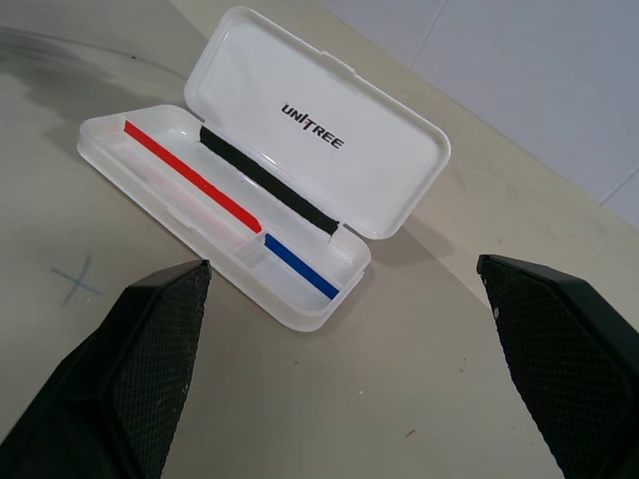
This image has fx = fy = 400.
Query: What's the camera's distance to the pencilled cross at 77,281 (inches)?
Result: Somewhere near 7.9 inches.
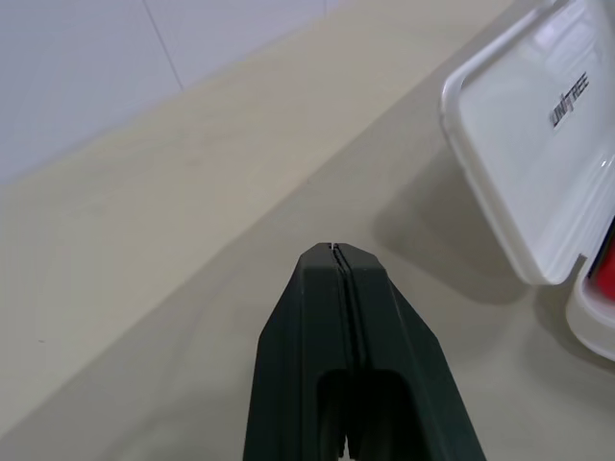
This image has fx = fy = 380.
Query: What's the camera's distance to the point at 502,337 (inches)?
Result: Somewhere near 6.2 inches.
